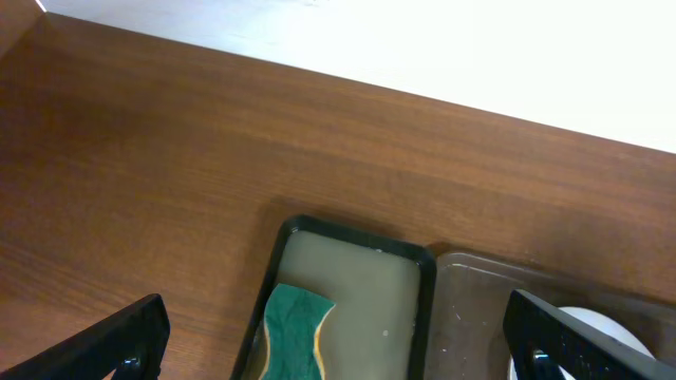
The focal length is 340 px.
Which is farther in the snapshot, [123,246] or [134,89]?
[134,89]

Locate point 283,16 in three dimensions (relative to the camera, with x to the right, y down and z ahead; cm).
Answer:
(-8.0, -25.4, 49.6)

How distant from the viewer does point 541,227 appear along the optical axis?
481 millimetres

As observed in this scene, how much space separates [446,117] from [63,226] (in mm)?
554

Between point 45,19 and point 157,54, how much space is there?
205mm

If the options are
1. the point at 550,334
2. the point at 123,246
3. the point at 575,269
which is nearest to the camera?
the point at 550,334

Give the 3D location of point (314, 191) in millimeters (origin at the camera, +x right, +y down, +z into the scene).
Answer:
(-34, 1, 472)

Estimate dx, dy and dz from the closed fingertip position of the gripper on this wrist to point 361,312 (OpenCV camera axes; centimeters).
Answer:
(2.8, 10.9, 30.5)

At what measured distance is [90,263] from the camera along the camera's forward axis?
15.70 inches

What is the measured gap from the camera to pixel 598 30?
416mm

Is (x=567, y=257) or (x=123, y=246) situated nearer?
(x=123, y=246)

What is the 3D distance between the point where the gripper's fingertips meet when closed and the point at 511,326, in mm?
48

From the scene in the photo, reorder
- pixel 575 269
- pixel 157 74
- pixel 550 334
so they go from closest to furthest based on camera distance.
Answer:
pixel 550 334
pixel 575 269
pixel 157 74

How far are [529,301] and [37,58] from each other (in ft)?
2.378

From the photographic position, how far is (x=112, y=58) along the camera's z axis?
1.793ft

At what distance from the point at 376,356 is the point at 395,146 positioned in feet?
0.956

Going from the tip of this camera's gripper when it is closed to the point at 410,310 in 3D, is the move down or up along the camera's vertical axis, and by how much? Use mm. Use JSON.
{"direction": "down", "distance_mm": 109}

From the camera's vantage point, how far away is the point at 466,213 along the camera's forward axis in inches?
18.88

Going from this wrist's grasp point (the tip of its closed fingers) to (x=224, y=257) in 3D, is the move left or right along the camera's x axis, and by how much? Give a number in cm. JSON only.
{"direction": "left", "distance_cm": 13.9}

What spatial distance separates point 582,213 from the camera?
0.498 m

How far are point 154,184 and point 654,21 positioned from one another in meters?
0.641

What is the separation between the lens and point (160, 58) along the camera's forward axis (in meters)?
0.555

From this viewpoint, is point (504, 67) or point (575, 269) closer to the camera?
point (575, 269)

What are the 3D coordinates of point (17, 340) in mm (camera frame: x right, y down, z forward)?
(-337, 157, 357)

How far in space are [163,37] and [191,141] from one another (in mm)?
229

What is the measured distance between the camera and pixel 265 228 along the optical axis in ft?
1.447

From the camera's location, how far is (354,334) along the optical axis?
0.390 metres
